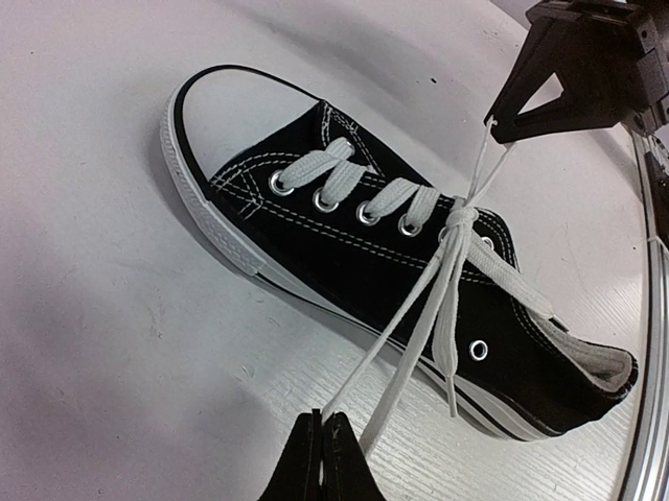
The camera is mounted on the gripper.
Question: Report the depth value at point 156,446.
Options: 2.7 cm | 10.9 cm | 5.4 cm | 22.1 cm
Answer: 10.9 cm

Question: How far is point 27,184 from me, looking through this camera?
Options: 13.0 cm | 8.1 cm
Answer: 13.0 cm

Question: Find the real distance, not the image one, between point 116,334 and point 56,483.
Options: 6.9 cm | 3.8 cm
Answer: 6.9 cm

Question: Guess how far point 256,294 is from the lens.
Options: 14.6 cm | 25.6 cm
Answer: 14.6 cm

